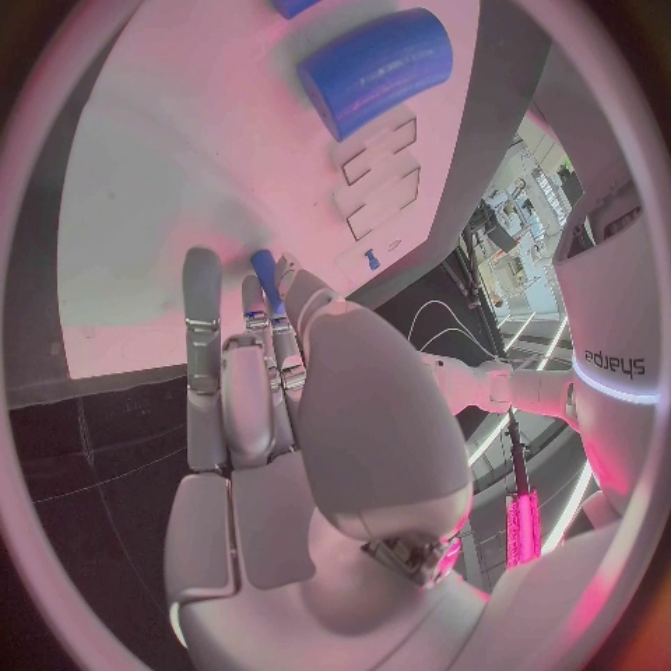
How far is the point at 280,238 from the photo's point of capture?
143mm

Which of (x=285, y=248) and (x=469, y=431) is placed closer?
(x=285, y=248)

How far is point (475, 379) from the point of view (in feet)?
1.266

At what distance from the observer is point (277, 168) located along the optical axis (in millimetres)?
91

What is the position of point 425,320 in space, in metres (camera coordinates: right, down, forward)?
(0.407, -0.049, 0.734)

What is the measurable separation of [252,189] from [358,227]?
0.090m

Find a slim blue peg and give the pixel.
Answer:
[266, 278]

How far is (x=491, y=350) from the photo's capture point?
1.975 ft

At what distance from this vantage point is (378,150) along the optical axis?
9.8 cm

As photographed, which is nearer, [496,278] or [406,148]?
[406,148]

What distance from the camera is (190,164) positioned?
0.060m

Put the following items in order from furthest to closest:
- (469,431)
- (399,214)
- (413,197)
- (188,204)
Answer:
(469,431) → (399,214) → (413,197) → (188,204)

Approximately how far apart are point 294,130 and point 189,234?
0.078 metres

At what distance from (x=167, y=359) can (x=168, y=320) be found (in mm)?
80

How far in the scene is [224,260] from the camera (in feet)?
0.420

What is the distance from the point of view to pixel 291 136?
7.7 cm

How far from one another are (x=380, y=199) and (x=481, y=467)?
415.4 centimetres

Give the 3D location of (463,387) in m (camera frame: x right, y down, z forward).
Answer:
(0.315, 0.099, 0.370)
